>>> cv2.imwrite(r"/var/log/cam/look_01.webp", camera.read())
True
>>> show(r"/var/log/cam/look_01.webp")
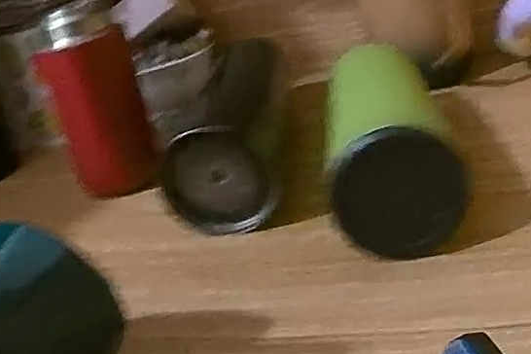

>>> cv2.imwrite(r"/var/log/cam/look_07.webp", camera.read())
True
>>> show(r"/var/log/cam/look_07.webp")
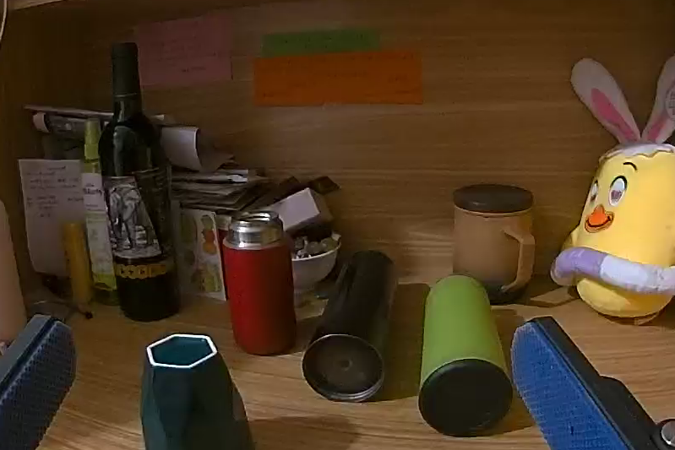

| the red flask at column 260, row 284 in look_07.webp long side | 0.134 m |
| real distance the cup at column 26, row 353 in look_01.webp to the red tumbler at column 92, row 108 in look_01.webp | 0.215 m |
